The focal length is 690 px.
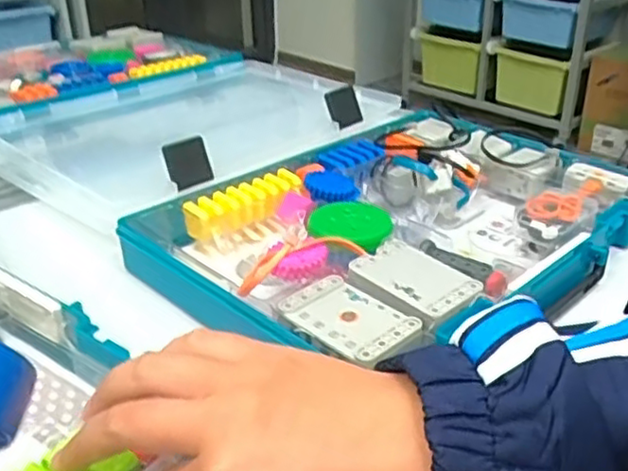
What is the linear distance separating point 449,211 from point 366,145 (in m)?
0.105

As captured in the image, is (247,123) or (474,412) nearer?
(474,412)

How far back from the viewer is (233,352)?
279mm

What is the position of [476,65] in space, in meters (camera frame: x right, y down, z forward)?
(0.577, -0.605, 2.420)

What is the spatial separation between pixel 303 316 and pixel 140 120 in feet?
1.434

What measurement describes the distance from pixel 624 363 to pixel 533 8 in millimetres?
2098

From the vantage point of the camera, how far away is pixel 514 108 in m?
2.352

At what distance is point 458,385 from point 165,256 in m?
0.261

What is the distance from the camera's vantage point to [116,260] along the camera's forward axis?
51.8 cm

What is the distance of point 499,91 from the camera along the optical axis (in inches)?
92.13

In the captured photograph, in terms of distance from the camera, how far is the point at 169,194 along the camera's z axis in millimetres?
561

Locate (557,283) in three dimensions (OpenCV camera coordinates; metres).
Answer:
(0.164, 0.032, 0.456)

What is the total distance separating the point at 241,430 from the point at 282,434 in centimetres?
1.4

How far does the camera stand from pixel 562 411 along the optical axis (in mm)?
250

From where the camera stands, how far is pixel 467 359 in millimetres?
267

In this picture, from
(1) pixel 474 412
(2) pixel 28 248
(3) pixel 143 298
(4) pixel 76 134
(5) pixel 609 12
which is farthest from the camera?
(5) pixel 609 12

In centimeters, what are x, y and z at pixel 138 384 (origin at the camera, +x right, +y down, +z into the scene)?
(-6.6, 5.6, 26.5)

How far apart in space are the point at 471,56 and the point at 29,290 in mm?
2257

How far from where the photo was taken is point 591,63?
2.173 meters

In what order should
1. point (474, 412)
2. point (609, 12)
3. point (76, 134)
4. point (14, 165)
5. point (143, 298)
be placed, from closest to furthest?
point (474, 412), point (143, 298), point (14, 165), point (76, 134), point (609, 12)

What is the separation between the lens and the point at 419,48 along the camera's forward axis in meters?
2.635

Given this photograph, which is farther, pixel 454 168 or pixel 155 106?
pixel 155 106

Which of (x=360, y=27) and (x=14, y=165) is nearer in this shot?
(x=14, y=165)
